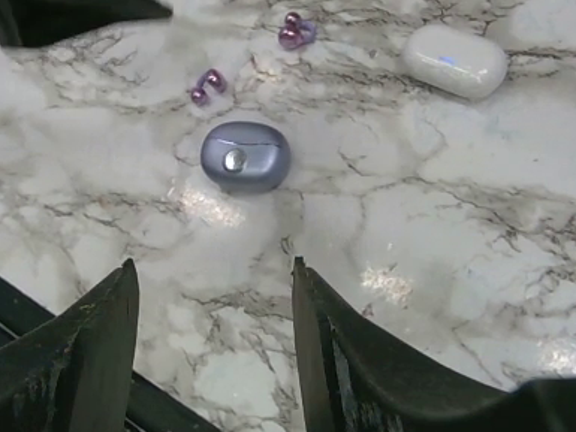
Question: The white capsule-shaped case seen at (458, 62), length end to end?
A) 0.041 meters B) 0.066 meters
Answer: B

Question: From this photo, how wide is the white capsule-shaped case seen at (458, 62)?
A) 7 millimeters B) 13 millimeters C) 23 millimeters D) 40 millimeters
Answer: D

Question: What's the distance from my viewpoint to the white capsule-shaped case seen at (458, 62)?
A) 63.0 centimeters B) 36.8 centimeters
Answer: B

